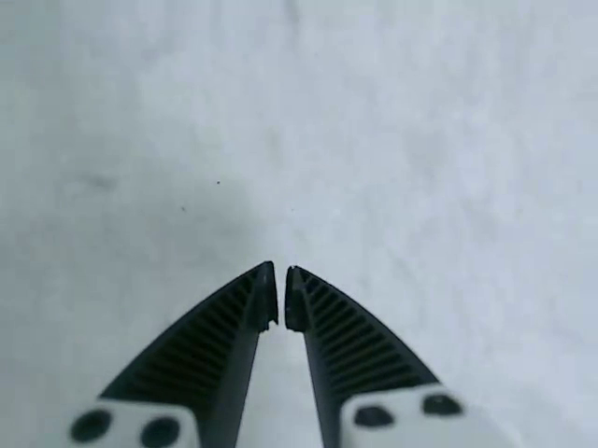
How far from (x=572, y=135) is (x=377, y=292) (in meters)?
0.084

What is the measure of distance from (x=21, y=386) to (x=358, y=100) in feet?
0.559

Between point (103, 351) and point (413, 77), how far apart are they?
0.497 ft

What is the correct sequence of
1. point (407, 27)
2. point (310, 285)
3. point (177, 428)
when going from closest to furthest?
point (177, 428), point (310, 285), point (407, 27)

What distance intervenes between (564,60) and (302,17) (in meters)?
0.087

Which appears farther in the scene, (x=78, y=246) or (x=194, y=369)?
(x=78, y=246)

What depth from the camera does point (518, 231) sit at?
0.147m

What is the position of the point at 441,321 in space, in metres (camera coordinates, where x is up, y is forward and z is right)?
(-0.035, 0.152, 0.048)

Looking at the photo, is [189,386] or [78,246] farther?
[78,246]

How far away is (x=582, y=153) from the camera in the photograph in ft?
0.465

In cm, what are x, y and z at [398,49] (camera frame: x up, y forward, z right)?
(5.8, 14.0, 3.0)

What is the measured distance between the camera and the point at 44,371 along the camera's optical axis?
16.5cm

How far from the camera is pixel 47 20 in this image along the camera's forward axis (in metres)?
0.145

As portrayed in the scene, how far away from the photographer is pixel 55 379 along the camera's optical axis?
0.165 meters

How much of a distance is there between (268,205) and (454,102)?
72 millimetres

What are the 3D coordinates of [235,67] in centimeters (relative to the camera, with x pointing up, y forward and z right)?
(5.4, 14.4, -2.5)

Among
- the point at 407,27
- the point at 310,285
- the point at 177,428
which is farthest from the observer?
the point at 407,27

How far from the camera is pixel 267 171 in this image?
149mm

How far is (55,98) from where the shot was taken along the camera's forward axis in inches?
5.88

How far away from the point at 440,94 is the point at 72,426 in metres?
0.134

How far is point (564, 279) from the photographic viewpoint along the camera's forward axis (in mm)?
148

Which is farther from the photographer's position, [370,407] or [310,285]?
[310,285]

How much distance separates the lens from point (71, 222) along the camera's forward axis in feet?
0.510
